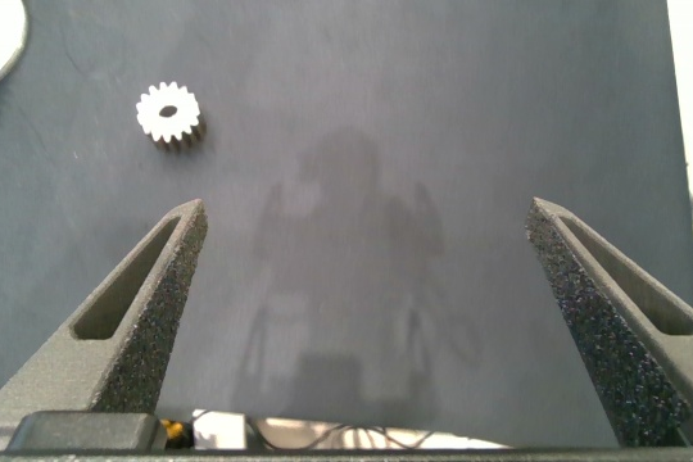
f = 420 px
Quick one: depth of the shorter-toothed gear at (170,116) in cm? 29.7
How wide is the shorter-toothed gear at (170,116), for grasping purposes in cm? 4.1
